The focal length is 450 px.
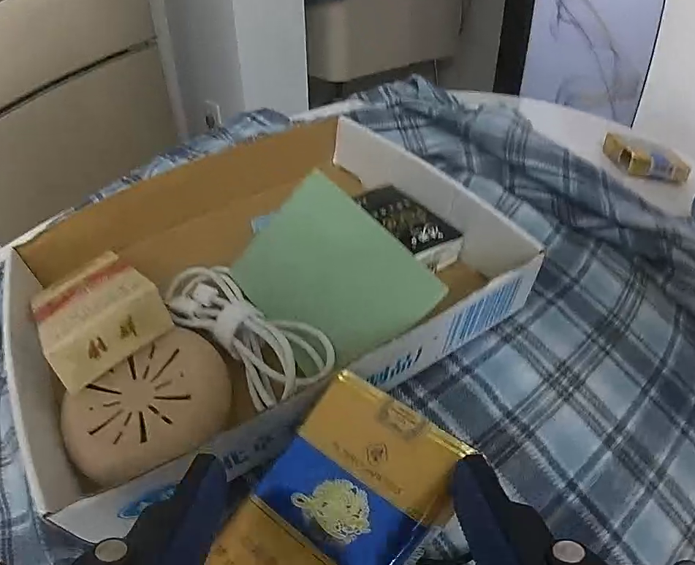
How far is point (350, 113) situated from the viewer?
1.144 ft

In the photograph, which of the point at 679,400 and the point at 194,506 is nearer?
the point at 194,506

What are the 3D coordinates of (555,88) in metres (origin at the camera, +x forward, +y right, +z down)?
(1.725, 0.917, -0.897)

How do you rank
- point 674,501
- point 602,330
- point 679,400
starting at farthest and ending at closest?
point 602,330, point 679,400, point 674,501

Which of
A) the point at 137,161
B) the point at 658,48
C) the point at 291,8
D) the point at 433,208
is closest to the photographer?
the point at 433,208

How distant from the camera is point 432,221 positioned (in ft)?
0.824

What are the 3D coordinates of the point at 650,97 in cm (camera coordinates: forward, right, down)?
(47.2, 40.7, -26.8)

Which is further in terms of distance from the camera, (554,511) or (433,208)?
(433,208)

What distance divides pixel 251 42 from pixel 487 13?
1.188 meters

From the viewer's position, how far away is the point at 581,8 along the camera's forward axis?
141.6 cm

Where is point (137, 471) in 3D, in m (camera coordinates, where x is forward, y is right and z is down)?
(0.144, -0.079, 0.068)

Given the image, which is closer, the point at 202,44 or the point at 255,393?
the point at 255,393

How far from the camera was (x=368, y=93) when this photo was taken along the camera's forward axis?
45.8cm

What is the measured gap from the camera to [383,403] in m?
0.136

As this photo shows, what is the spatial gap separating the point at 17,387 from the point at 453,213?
23.7cm

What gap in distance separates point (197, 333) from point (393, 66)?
63.32 inches

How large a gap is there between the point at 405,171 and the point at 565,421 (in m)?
0.173

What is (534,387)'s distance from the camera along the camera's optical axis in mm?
196

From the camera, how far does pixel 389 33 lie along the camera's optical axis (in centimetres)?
143.3

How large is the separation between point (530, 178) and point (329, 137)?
14.5 cm

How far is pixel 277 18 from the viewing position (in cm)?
113.8

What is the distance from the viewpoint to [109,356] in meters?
0.167

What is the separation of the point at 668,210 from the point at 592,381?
243mm
